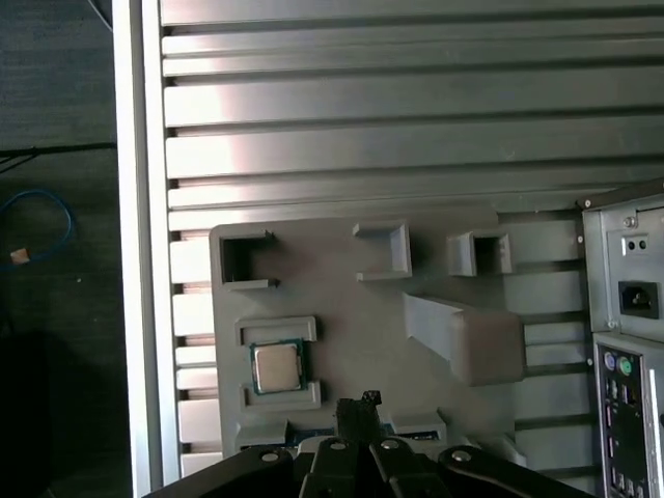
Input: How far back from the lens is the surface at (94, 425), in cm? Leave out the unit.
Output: 112.9
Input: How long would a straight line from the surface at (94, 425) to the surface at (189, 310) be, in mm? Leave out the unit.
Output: 1075
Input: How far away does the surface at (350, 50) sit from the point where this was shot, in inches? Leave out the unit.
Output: 12.6
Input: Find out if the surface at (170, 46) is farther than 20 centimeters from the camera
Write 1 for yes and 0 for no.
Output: 1
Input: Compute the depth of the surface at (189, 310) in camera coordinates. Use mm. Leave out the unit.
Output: 311
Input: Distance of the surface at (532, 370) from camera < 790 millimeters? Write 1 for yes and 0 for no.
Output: 1
